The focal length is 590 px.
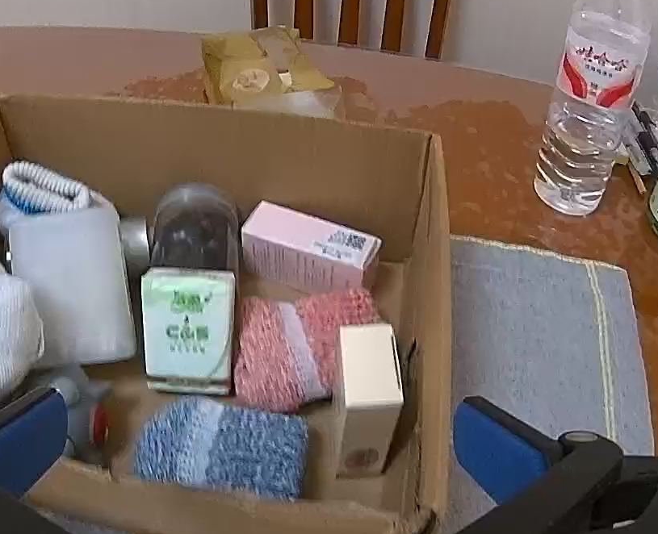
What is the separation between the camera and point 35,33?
0.621 meters

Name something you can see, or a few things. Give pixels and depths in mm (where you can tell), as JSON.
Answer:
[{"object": "water bottle", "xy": [594, 93]}, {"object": "cream carton", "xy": [368, 395], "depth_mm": 236}, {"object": "dark jar", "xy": [199, 230], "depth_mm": 340}, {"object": "gold packet", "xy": [263, 77], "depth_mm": 441}, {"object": "desk", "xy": [485, 125], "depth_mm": 524}, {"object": "cardboard box", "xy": [433, 286], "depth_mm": 260}]

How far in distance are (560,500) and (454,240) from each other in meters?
0.346

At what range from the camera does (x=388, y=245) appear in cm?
37.8

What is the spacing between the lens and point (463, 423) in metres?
0.127

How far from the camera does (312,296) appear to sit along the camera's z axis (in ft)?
1.074

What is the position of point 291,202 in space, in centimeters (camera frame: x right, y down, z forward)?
(-2.2, -4.0, 36.5)

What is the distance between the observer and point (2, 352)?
240 millimetres

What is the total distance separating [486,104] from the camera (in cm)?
54.9

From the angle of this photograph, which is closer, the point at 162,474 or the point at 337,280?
the point at 162,474

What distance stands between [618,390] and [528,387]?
62 mm

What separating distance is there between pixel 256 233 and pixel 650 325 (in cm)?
27.4

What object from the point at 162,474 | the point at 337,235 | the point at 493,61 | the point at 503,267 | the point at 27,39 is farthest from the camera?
the point at 493,61

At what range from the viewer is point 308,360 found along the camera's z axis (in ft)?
0.973

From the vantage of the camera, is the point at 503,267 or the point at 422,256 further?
the point at 503,267

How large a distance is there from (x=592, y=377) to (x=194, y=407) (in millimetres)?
233

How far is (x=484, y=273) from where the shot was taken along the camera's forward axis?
15.44 inches

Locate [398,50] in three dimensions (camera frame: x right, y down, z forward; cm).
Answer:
(13.4, -39.8, 105.7)
